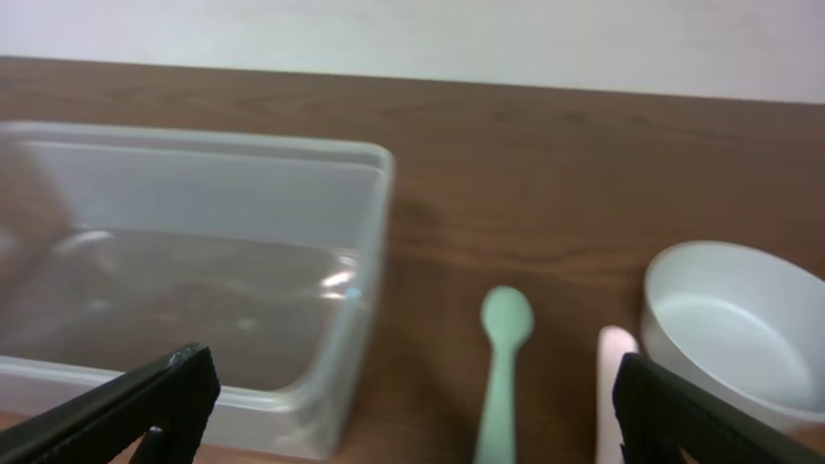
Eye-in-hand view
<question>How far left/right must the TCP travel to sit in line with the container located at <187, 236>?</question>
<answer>19.5 centimeters to the left</answer>
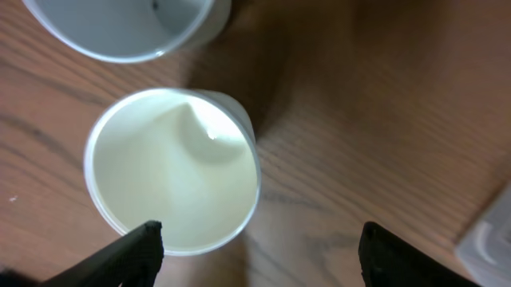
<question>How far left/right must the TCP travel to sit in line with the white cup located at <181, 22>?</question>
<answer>4.8 centimeters to the left</answer>
